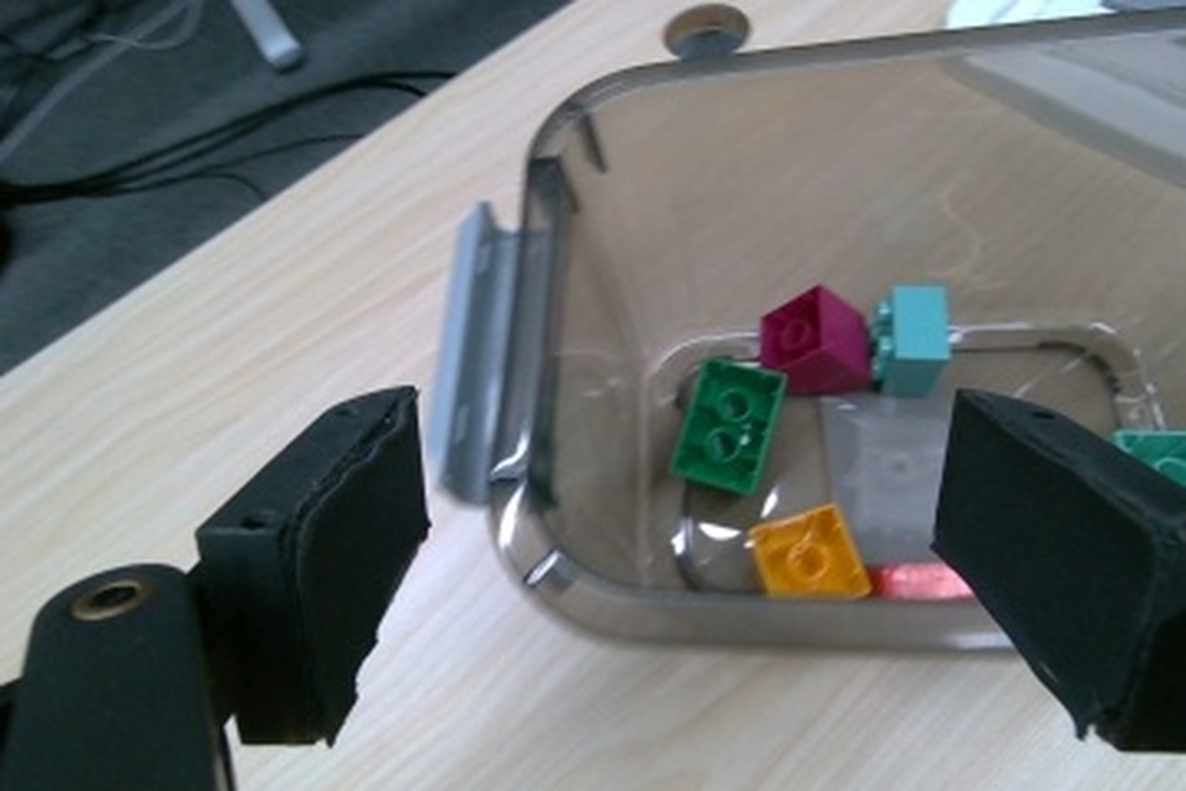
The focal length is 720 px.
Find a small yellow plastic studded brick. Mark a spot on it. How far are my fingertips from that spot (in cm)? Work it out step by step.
Where the fingertips would meet: pixel (680, 443), depth ≈ 11.4 cm
Small yellow plastic studded brick: pixel (805, 552), depth ≈ 24.9 cm
Forward = object depth − fingertip depth = 24.9 − 11.4 = 13.5 cm
Right of the fingertips ≈ 5.5 cm
Down from the fingertips ≈ 4.7 cm
Distance = √(forward² + right² + down²) = √(13.5² + 5.5² + 4.7²) = 15.3 cm
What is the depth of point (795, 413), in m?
0.292
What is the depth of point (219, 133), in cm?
137.1
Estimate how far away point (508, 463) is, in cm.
16.2
